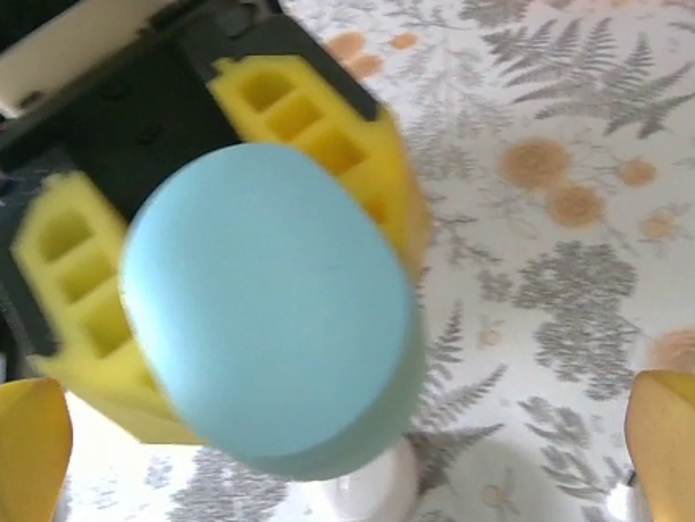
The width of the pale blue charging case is 0.039 m.
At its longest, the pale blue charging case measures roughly 0.055 m.
